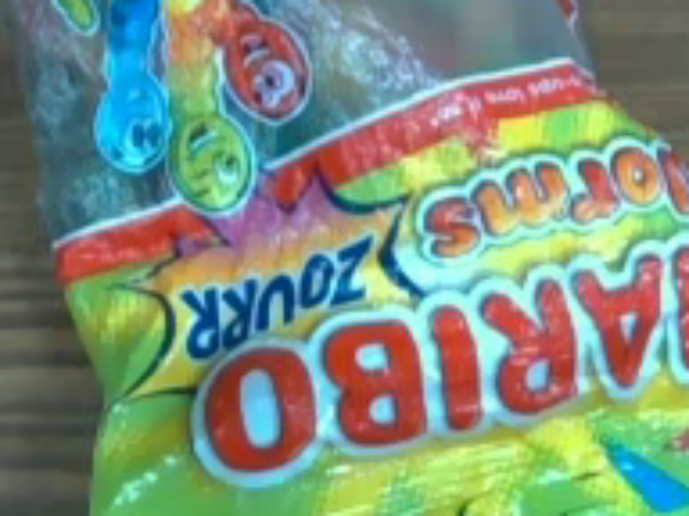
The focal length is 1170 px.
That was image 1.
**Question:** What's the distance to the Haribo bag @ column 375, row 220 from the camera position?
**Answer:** approx. 0.203 metres

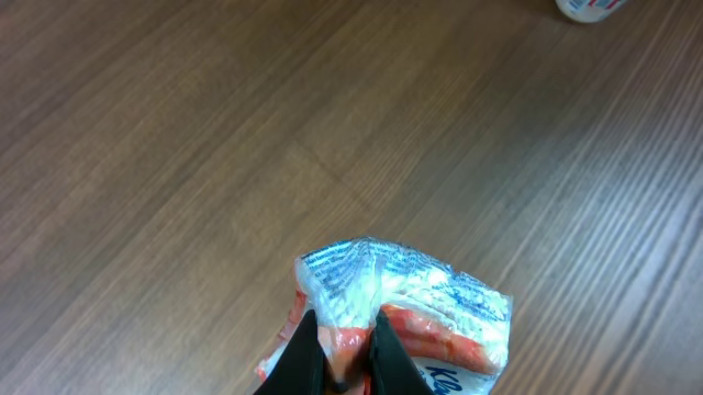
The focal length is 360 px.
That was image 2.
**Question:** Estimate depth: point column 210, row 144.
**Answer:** approx. 0.319 metres

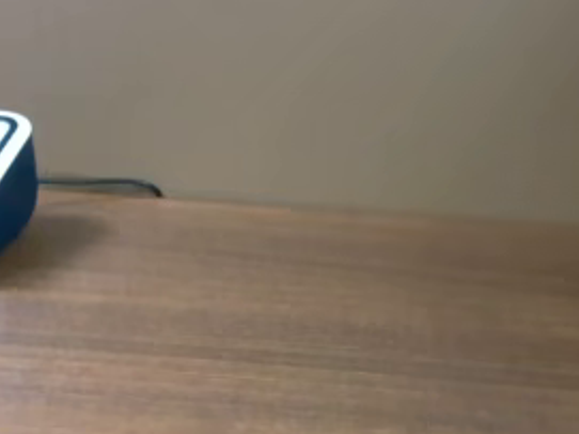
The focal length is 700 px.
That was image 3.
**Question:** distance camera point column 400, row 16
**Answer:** approx. 0.567 metres

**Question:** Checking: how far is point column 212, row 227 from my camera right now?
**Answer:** approx. 0.594 metres

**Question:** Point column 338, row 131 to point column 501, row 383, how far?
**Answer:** approx. 0.278 metres

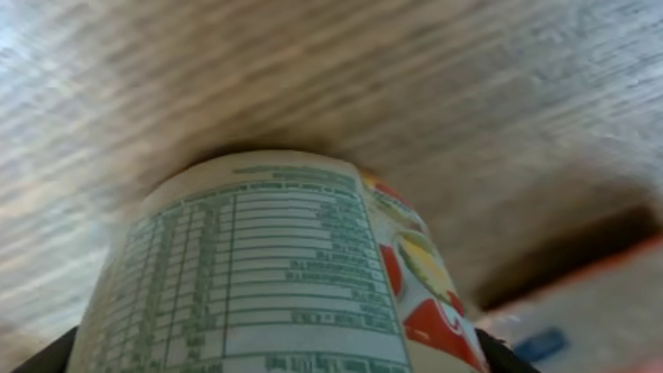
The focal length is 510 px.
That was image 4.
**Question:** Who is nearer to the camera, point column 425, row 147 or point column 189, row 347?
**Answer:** point column 189, row 347

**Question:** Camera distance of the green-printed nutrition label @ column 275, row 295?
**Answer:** approx. 0.066 metres

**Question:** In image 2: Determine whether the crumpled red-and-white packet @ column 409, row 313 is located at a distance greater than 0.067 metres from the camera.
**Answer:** yes

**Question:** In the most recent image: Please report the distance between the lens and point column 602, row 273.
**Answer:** approx. 0.115 metres

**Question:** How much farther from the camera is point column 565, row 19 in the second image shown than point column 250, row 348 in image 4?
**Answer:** 0.316 metres

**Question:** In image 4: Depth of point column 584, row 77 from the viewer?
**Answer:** approx. 0.096 metres

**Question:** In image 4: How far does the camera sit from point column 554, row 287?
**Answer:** approx. 0.118 metres

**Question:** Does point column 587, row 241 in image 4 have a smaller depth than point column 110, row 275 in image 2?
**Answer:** yes

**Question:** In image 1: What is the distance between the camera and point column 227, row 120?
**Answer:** approx. 0.210 metres

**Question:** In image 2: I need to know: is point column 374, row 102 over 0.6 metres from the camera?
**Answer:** no

